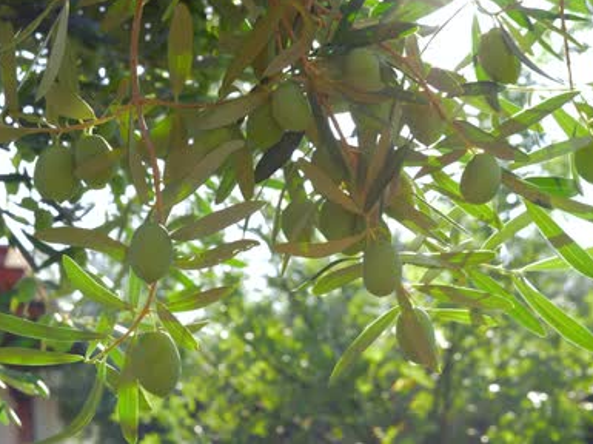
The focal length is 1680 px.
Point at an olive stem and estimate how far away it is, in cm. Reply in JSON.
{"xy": [133, 326], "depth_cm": 58.4}
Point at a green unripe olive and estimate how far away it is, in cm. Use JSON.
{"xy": [156, 363], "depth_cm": 57.5}
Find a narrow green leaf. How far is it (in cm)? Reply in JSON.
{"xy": [30, 326], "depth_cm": 62.5}
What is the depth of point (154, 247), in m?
0.55
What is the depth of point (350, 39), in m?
0.59
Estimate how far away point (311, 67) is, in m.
0.59
